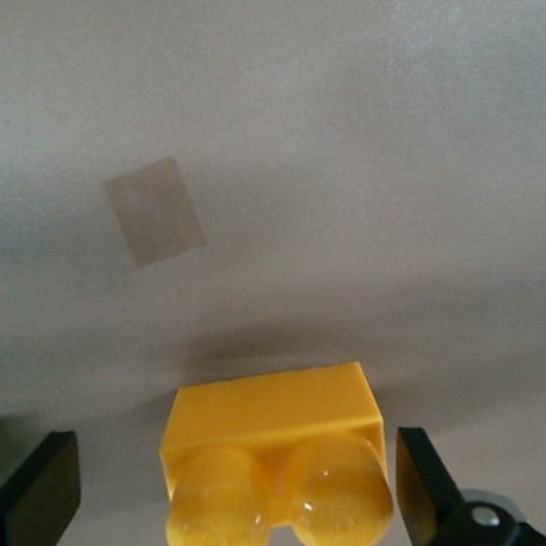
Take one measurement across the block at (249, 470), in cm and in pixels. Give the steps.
Real size ≈ 6.1 cm
Opposite edges: (165, 480), (383, 455)
Size in the image = √((383 - 165)² + (480 - 455)²) = 219 px
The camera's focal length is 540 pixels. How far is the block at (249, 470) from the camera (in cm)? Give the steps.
Depth = focal length · real size / size in the image = 540 · 6.1 / 219 = 15.0 cm
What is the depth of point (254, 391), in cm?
17.6
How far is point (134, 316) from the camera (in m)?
0.180
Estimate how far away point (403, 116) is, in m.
0.172
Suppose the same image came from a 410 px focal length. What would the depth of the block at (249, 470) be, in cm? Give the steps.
Depth = focal length · real size / size in the image = 410 · 6.1 / 219 = 11.4 cm
